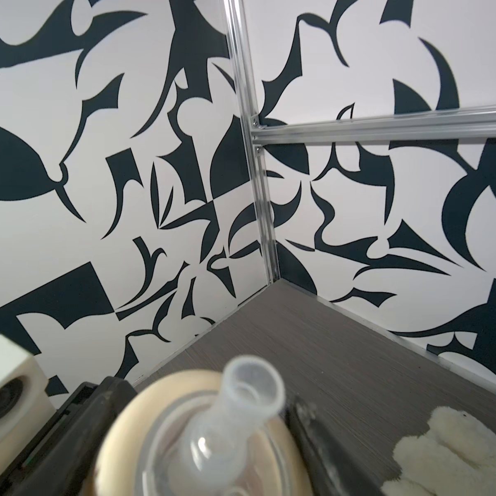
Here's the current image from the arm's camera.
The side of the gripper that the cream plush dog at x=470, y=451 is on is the right.
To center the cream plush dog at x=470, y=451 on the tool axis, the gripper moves 29.5 cm to the right and 24.2 cm down.
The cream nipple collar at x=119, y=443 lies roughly 3.2 cm from the fingertips.
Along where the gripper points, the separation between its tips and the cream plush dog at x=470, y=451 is 12.6 cm.
